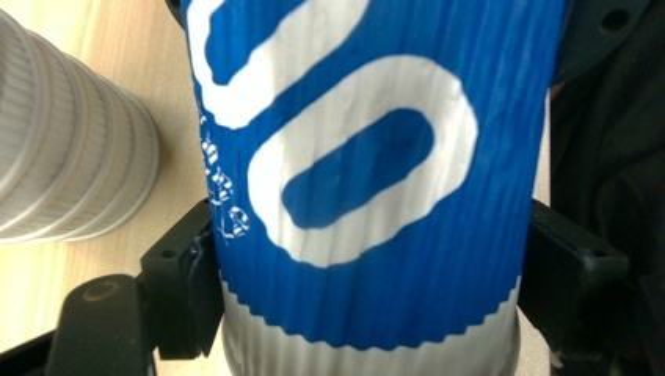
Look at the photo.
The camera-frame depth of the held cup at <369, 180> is 45 mm.
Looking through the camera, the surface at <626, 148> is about 177 mm away.
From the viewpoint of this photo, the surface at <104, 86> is 135 mm away.
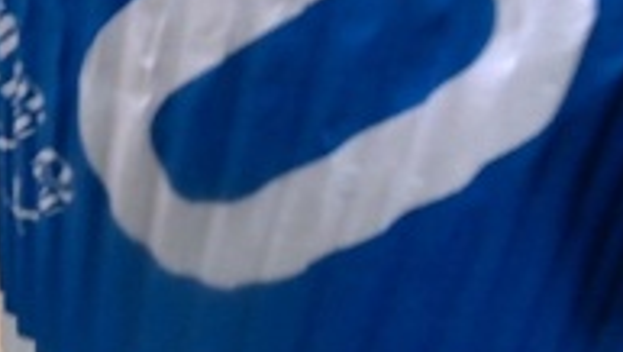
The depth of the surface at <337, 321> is 52 mm.
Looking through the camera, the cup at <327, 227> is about 49 mm away.
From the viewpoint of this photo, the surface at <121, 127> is 50 mm away.
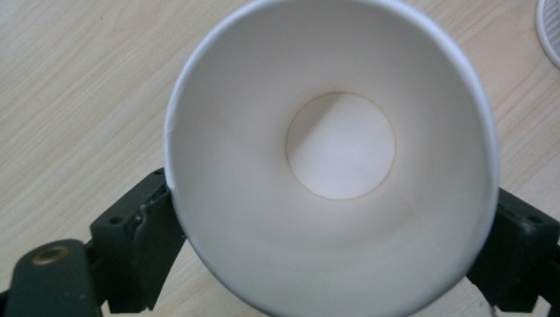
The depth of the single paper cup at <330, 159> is 130 mm.
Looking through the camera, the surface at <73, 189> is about 177 mm away.
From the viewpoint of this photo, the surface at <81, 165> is 178 mm away.
